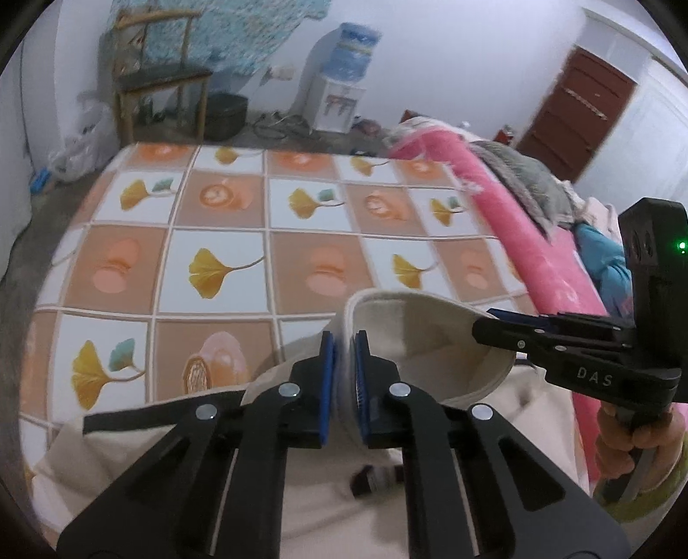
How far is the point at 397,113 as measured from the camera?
5.789ft

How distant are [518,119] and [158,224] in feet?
11.143

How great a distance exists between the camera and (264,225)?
0.280 metres

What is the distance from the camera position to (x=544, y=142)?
7.216 feet

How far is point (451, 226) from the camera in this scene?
0.373 m

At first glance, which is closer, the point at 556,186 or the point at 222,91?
the point at 556,186

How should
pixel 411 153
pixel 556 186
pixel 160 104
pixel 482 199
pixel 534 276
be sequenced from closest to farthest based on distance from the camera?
1. pixel 534 276
2. pixel 482 199
3. pixel 411 153
4. pixel 556 186
5. pixel 160 104

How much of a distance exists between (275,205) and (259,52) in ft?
5.511

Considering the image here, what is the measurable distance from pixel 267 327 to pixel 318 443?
6.42 inches

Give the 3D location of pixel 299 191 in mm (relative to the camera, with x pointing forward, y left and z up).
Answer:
(331, 58, 114)

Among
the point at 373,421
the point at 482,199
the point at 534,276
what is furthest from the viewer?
the point at 482,199

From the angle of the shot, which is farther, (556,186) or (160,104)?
(160,104)

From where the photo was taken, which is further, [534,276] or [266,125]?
[266,125]

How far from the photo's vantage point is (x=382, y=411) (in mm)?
72

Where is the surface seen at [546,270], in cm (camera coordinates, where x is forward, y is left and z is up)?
(36.0, -34.5, 1.3)

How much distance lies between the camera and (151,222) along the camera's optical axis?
0.751ft

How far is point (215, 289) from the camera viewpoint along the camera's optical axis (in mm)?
218

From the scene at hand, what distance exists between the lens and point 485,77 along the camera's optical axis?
161.0 cm

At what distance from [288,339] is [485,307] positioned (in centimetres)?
24.4

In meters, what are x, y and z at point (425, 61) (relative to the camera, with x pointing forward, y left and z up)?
(1.410, -0.600, 1.606)

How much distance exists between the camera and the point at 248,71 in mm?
1256

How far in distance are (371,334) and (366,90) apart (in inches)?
71.79

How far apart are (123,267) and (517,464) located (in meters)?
0.296
